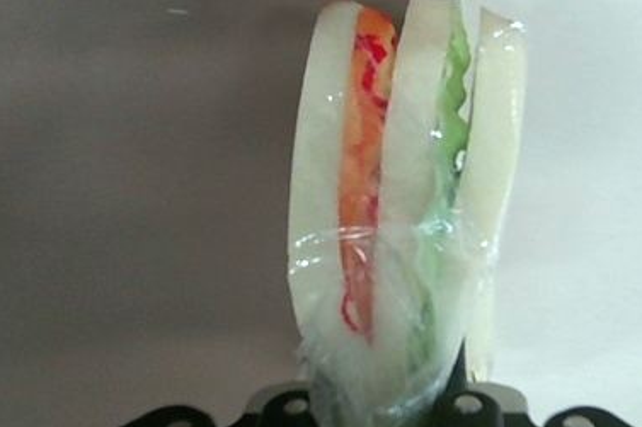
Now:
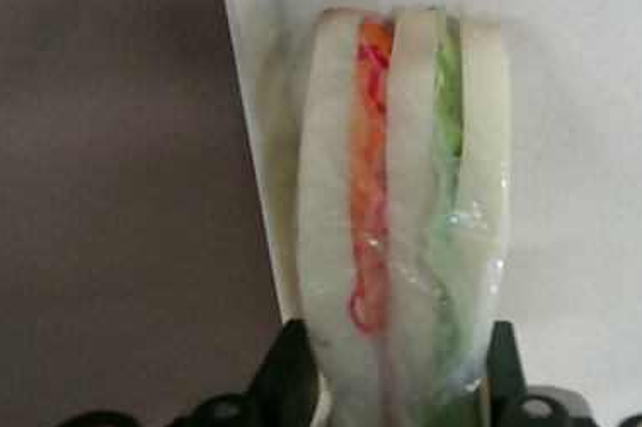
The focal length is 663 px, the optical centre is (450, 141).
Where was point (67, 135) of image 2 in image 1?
[271, 101]
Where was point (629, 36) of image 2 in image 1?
out of view
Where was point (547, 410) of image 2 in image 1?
on the gripper
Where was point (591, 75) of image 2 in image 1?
out of view
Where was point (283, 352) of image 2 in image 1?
on the gripper
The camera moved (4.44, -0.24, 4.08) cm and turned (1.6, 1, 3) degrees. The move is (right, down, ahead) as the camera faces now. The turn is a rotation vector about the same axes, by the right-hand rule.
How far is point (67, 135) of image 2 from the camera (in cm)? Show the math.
Match in image 1: (271, 101)
Lens distortion: small
Without the rotation = (271, 101) rotated by (-1.6, -1, -3) degrees = (257, 129)
Shift in x = 257 − 67 = 190 px
Pixels from centre = 257 − 450 = -193 px
Depth = (focal length × move right − pixels from centre × move ahead) ÷ shift = (663 × 4.44 − (-193) × 4.08) ÷ 190 = (2943.72 − (-787.44)) ÷ 190 = 3731.16 ÷ 190 = 19.6 cm
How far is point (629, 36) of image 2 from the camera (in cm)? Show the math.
Match in image 1: out of view, so can't triangulate
Depth ≈ 19.6 cm
